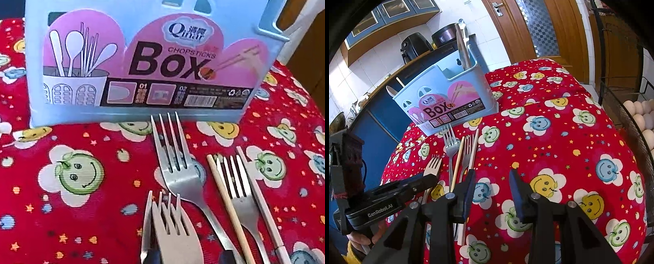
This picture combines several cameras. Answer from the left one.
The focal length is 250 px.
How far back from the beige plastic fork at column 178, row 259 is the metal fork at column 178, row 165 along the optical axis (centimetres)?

5.8 cm

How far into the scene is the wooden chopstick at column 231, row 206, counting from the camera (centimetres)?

15.2 cm

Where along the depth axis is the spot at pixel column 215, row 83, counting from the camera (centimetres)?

18.6 cm

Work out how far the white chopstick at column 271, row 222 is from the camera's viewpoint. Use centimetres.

14.9 cm

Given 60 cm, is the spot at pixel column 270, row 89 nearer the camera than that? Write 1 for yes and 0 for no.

1

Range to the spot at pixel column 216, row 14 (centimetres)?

14.3 cm

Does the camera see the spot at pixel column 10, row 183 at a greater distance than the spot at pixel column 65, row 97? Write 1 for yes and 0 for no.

0

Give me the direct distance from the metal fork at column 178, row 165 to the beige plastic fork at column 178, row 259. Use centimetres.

7.0 cm

